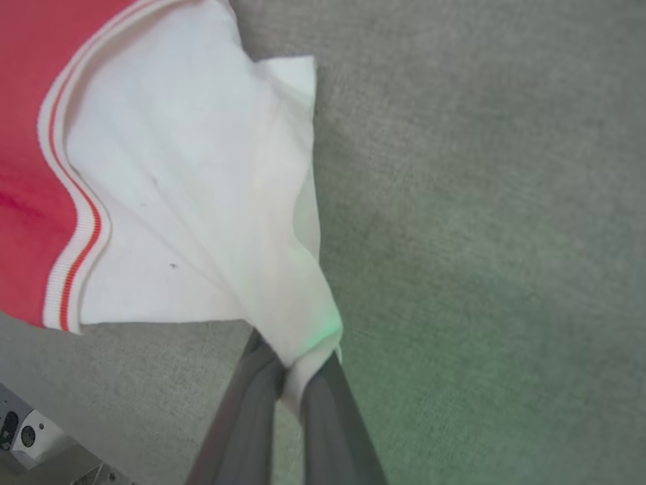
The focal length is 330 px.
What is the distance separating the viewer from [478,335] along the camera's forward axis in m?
0.117

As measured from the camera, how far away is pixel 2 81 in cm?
14.3

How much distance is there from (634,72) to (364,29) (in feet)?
0.298

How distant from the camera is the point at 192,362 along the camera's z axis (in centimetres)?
13.1

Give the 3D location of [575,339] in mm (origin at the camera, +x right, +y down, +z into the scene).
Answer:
(82, 32, 113)

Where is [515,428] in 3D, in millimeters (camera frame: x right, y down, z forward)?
(66, 63, 115)

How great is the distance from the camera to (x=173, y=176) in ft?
0.413

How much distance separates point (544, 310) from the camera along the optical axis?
11.5cm

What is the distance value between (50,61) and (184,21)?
6.7 centimetres

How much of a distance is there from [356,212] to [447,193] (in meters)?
0.031

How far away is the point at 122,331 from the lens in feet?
0.451

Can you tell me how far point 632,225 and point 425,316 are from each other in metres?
0.070

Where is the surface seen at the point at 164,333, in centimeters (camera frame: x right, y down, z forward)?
(-6.8, 3.9, 13.4)

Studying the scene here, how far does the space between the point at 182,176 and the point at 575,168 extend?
136mm

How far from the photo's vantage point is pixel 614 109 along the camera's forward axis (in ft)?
0.388

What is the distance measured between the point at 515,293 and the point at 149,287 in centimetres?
13.8

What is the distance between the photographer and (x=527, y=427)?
0.114 meters

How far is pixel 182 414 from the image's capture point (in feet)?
0.436
